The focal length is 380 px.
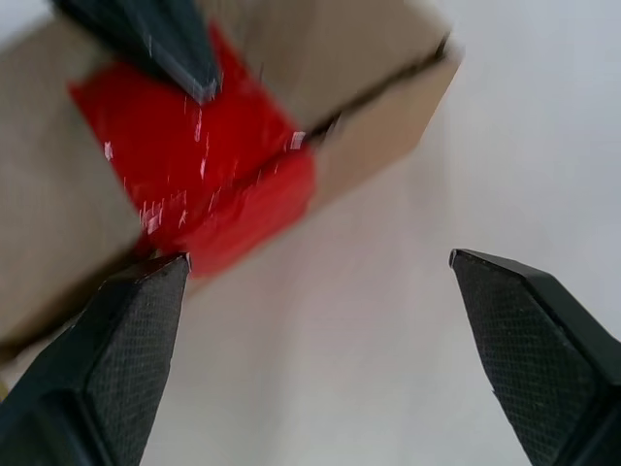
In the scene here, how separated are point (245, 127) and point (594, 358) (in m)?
0.086

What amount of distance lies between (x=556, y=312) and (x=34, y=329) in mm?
118

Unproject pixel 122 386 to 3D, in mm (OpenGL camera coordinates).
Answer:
(-29, -25, -62)

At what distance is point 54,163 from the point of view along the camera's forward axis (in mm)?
108

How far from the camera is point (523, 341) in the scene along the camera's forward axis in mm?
70

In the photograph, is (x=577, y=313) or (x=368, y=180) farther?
(x=368, y=180)

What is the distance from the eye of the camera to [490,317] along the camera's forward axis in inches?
3.27

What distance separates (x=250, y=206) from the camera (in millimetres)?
103

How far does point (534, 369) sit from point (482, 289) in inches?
0.89

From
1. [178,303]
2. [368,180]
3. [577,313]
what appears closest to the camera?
[577,313]

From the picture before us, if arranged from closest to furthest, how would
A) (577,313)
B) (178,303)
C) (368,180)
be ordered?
(577,313) < (178,303) < (368,180)

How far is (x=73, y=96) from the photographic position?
0.363 ft

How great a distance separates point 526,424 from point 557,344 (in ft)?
0.063

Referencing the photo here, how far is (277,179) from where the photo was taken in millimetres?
101

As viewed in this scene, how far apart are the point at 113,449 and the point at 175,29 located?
0.289ft

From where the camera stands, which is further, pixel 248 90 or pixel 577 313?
pixel 248 90

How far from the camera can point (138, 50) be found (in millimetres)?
91

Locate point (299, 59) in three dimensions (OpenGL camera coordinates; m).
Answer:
(-0.001, 0.050, -0.109)

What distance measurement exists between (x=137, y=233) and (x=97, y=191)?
0.018 meters

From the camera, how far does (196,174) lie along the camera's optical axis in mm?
98

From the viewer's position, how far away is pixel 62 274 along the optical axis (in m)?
0.099

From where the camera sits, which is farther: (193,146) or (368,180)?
(368,180)

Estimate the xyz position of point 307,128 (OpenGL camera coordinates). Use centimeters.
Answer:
(0.1, 2.8, -10.3)
